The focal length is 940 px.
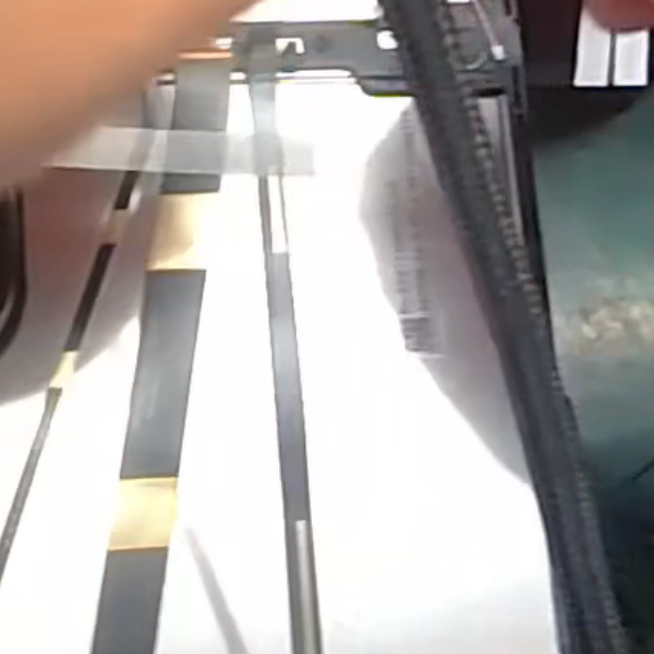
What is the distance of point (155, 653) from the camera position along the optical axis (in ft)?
0.615

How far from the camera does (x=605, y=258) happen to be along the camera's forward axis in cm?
40.2

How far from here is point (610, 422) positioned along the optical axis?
38.4 cm

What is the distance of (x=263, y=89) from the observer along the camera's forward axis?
0.720 ft

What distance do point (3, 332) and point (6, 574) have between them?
0.168 feet

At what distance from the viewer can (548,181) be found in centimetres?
40.2

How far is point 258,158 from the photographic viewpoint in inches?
8.49

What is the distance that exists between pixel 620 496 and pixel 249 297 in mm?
238

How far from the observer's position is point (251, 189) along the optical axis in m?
0.214

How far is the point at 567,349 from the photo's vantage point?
39.4cm

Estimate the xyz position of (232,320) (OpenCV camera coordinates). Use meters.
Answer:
(-0.021, -0.001, 0.207)

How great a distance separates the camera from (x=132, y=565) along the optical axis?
0.191 meters

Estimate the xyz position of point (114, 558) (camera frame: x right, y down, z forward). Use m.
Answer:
(-0.044, 0.048, 0.190)

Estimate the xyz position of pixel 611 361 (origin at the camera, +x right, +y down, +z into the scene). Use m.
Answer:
(0.108, 0.015, 0.393)
